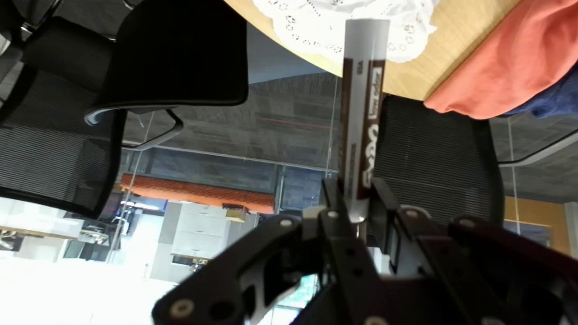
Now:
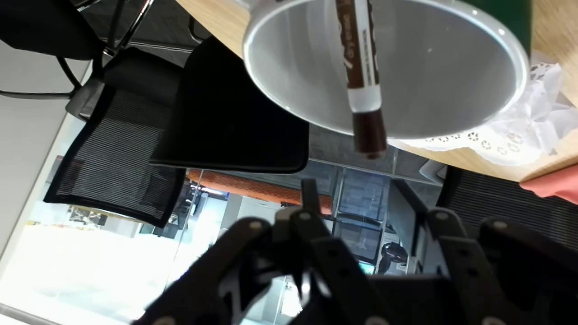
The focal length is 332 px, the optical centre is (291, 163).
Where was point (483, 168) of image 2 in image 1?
[396, 89]
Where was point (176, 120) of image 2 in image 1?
[114, 70]
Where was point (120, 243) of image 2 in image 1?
[41, 265]
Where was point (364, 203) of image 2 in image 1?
[304, 203]
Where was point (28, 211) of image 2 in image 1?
out of view
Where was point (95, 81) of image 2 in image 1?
[15, 50]
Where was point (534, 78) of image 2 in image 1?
out of view
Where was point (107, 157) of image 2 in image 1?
[29, 142]
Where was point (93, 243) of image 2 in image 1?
[7, 268]
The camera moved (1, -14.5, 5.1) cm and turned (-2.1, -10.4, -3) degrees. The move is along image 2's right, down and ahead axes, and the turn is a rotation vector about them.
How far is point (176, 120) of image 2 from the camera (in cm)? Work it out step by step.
In image 1: (114, 70)
Lens distortion: small
Without the rotation = (114, 70) rotated by (2.1, 10.4, 3) degrees = (189, 57)
Parallax in y = 57 − 120 = -63 px
Pixels from centre = 57 − 163 = -106 px
Depth = (focal length × move down − pixels from centre × move ahead) / parallax = (332 × (-14.5) − (-106) × 5.1) / (-63) = (-4814 − (-540.6)) / (-63) = -4273.4 / (-63) = 67.8 cm
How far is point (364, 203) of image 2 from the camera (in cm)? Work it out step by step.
In image 1: (304, 203)
Lens distortion: small
Without the rotation = (304, 203) rotated by (2.1, 10.4, 3) degrees = (363, 194)
Parallax in y = 194 − 203 = -9 px, too small to triangulate
Depth by eye ≈ 411.6 cm
